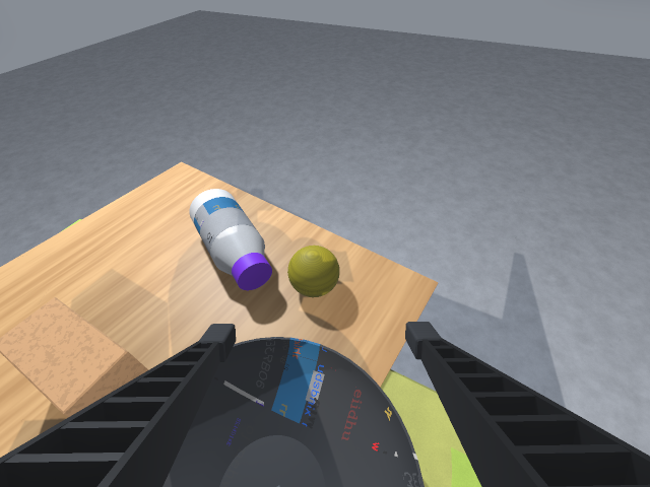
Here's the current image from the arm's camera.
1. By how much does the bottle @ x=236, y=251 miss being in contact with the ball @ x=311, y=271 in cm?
1.3 cm
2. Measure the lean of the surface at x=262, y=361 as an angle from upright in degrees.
45°
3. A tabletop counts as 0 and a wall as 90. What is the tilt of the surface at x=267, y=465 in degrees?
0°
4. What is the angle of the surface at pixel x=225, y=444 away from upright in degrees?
62°
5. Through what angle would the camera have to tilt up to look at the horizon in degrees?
47°
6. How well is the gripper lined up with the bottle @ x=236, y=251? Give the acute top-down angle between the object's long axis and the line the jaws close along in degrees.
58°
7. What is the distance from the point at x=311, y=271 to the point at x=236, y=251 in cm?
6.5 cm
